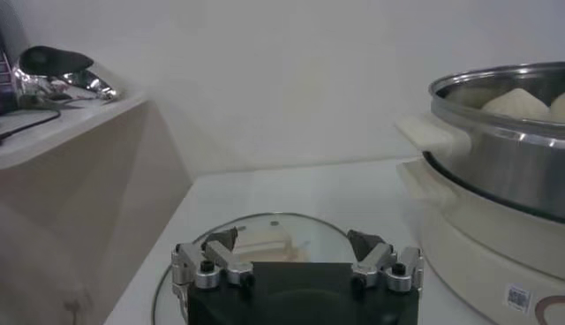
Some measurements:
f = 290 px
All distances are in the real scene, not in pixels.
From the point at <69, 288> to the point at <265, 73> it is 903mm.
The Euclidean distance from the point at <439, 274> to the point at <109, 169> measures 722mm.
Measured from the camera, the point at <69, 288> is 896mm away.
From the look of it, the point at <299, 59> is 581mm from the camera.
